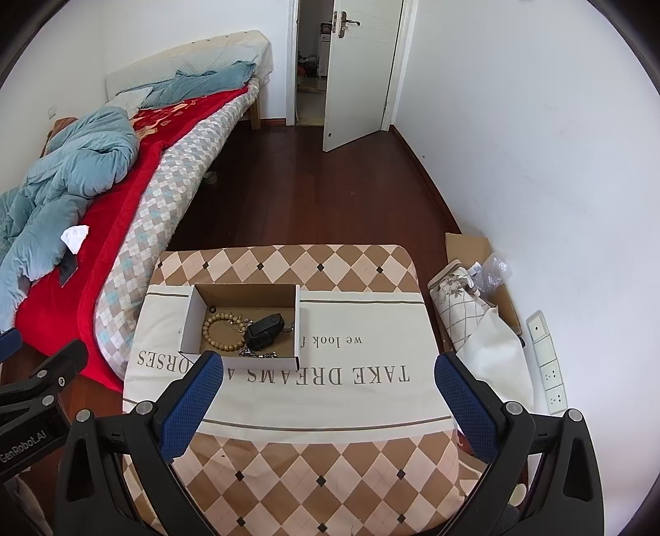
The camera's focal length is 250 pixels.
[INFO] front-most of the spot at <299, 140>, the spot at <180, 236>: spot at <180, 236>
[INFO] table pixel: <330, 396>
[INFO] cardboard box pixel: <188, 326>
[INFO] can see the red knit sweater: No.
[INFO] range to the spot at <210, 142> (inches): 33.9
